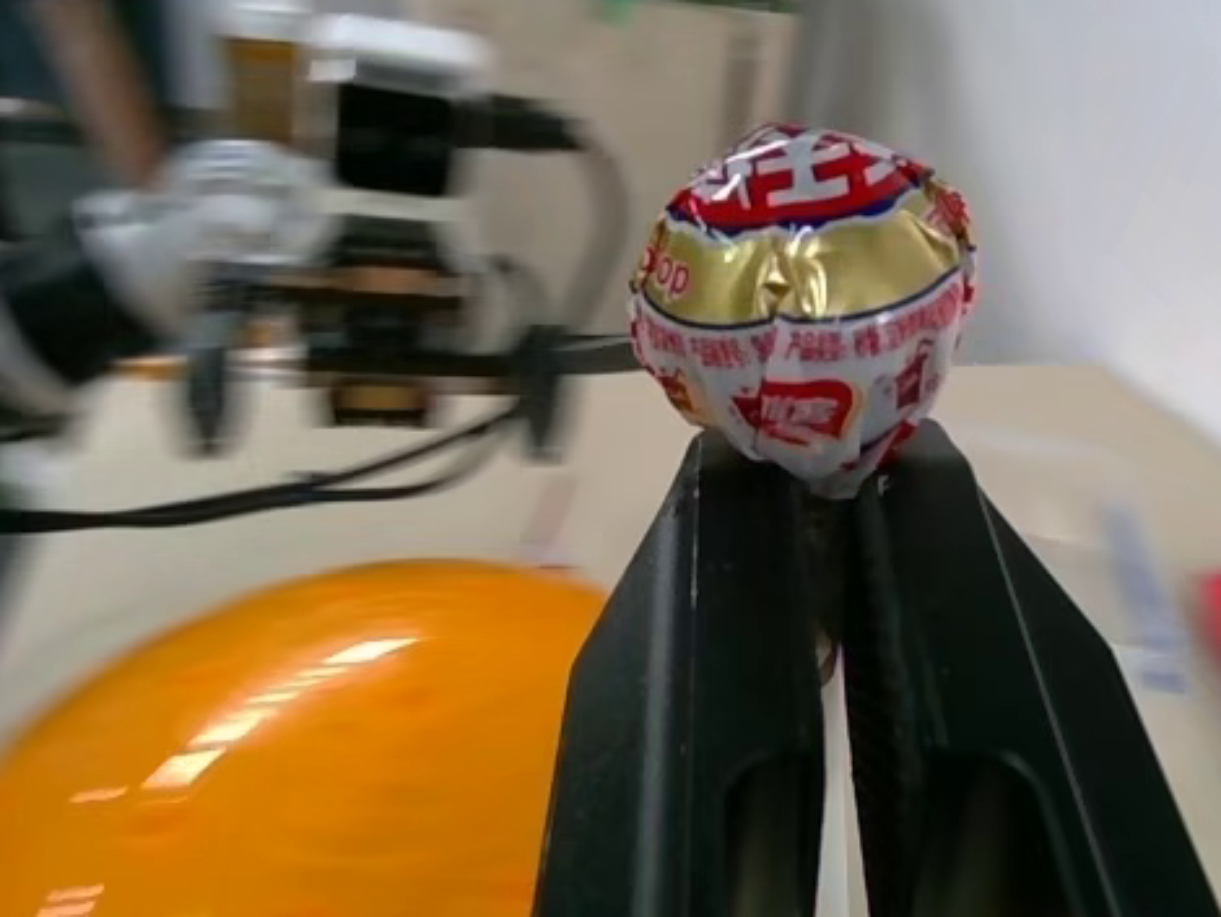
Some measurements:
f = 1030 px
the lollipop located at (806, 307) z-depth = 68 millimeters
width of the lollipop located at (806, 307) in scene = 24 millimeters
